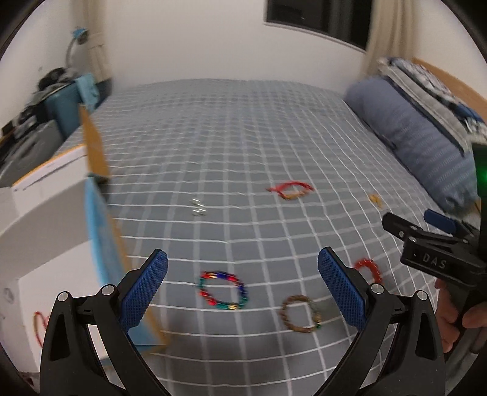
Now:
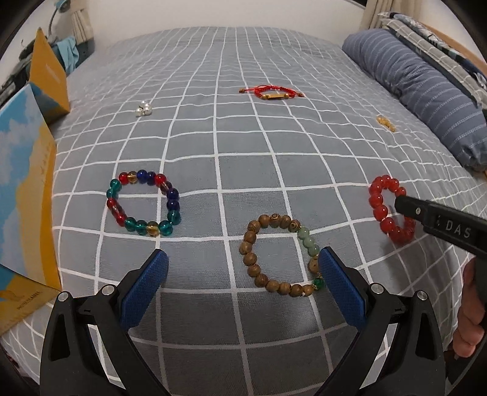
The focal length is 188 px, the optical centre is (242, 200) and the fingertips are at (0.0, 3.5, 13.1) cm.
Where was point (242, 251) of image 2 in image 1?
[280, 313]
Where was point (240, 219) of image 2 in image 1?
[278, 298]
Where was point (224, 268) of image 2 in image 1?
[272, 322]
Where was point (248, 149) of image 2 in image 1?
[280, 254]
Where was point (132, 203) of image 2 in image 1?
[215, 290]
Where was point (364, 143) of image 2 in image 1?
[354, 231]
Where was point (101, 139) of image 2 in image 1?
[171, 235]
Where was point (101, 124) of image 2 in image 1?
[162, 215]
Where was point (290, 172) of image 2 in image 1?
[305, 269]
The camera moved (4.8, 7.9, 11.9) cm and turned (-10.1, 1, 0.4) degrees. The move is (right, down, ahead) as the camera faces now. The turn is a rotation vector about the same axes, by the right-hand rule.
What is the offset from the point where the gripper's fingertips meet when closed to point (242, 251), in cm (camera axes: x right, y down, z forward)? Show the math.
Match in image 1: (280, 313)
Lens distortion: too large to triangulate
Depth by eye ≈ 11.8 cm
Right of the camera = (x - centre x) × depth / focal length = (242 - 242) × 11.8 / 188 = 0.0 cm
Down from the camera = (y - centre y) × depth / focal length = (251 - 200) × 11.8 / 188 = 3.2 cm
From the fingertips = (right, down, depth) - fingertips = (0.0, 3.2, 11.8) - (0.0, 3.5, 13.1) = (0.0, -0.3, -1.3) cm
Would closing now pinch that exact spot? yes
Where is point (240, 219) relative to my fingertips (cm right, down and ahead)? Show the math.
Match in image 1: (278, 298)
Lens distortion: too large to triangulate
Depth by eye ≈ 13.1 cm
Right of the camera = (x - centre x) × depth / focal length = (240 - 242) × 13.1 / 188 = -0.1 cm
Down from the camera = (y - centre y) × depth / focal length = (219 - 200) × 13.1 / 188 = 1.3 cm
From the fingertips = (right, down, depth) - fingertips = (-0.1, 1.3, 13.1) - (0.0, 3.5, 13.1) = (-0.1, -2.2, 0.0) cm
Would closing now pinch that exact spot? no
